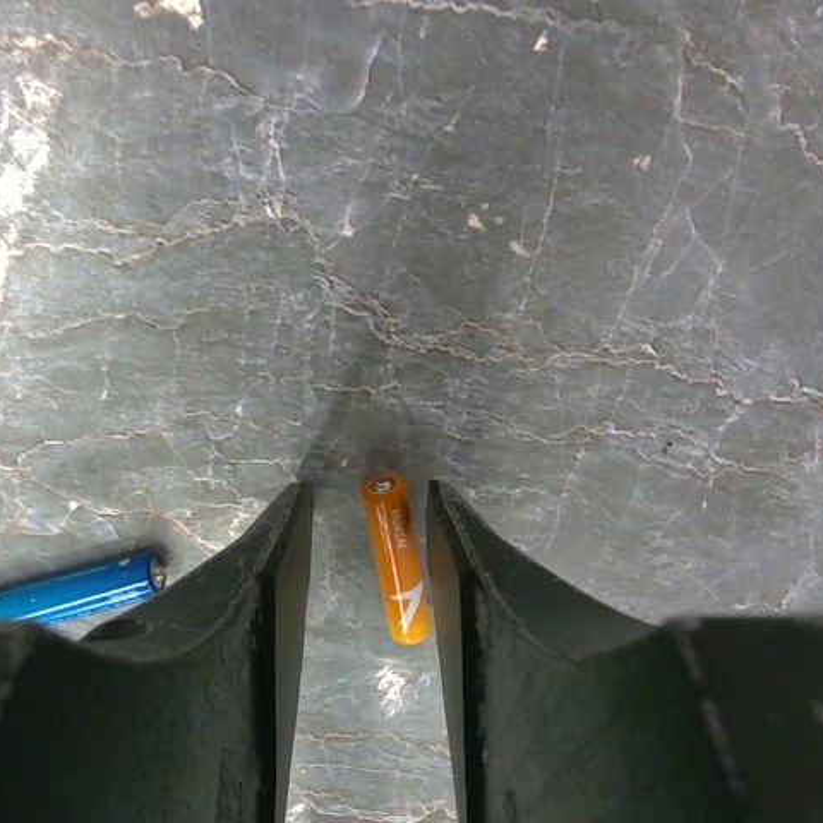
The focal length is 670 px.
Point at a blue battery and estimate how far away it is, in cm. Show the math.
Location: (126, 582)
Endpoints: (60, 573), (72, 618)
Size in the image = √((72 − 60)² + (618 − 573)²) = 47 px
Real size ≈ 1.0 cm
Distance = focal length × real size / size in the image = 670 × 1.0 / 47 = 14.3 cm
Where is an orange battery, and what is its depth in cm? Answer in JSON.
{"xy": [384, 489], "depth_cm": 14.9}
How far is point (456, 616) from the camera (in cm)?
11.5
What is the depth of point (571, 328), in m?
0.143
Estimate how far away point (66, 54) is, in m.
0.113
